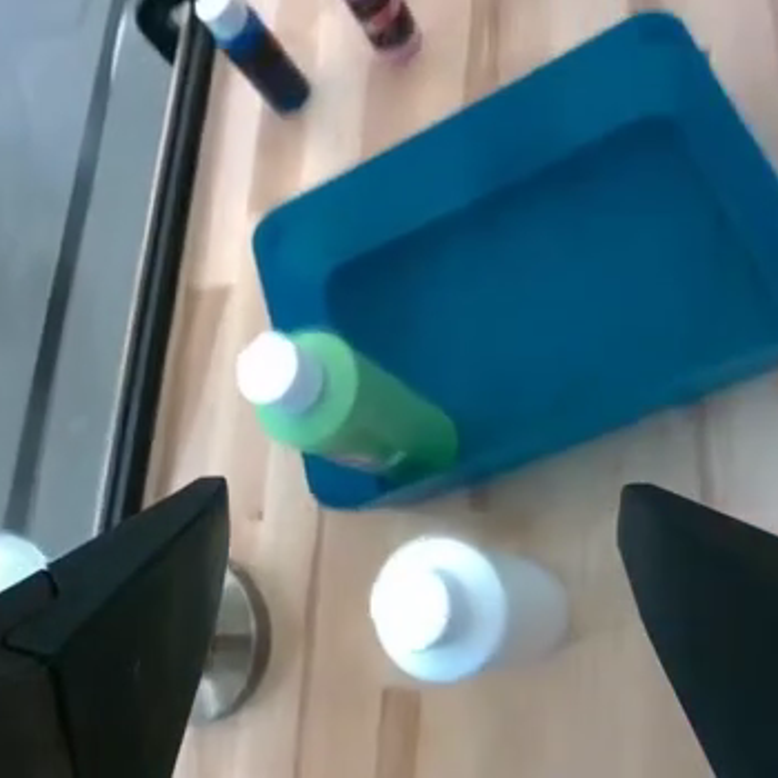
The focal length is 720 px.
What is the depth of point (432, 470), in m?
0.37
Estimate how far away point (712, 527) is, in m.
0.09
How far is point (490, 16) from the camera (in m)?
0.48
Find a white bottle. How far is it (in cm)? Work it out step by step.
Position in the image: (463, 607)
Edges: (470, 543), (470, 676)
Size in the image = 676 - 543 = 133 px
Actual size ≈ 4.4 cm
Distance = focal length × actual size / size in the image = 720 × 4.4 / 133 = 23.8 cm
